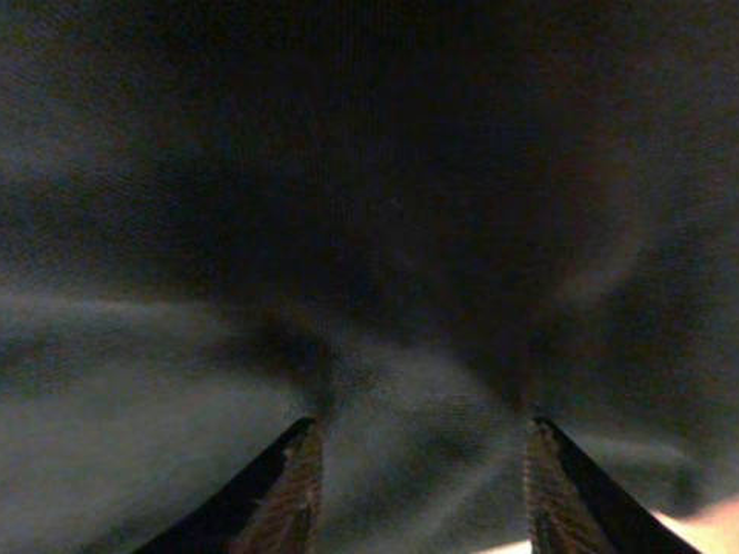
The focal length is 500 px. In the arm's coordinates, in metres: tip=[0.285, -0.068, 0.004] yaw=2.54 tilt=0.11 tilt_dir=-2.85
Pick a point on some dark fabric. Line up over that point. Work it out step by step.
Dark fabric: at (408, 222)
Going straight down, the gripper lands at: (418, 415)
Gap right in the image ≈ -0.002 m
Gap up in the image ≈ 0.042 m
Image right, in the arm's axes = (cos(yaw), sin(yaw)) = (cos(2.54), sin(2.54)) = (-0.824, 0.566)
Image up, in the arm's axes = (-sin(yaw), cos(yaw)) = (-0.566, -0.824)
Move = gap right * image right + gap up * image up = -0.002 * (-0.824, 0.566) + 0.042 * (-0.566, -0.824) = (-0.022, -0.036) m
Target = tip + move = (0.285, -0.068) + (-0.022, -0.036) = (0.263, -0.104) m
Distance to move = sqrt((-0.022)^2 + (-0.036)^2) = 0.042 m
Lined up already (within 0.02 m)? 0.042 >= 0.02, so no
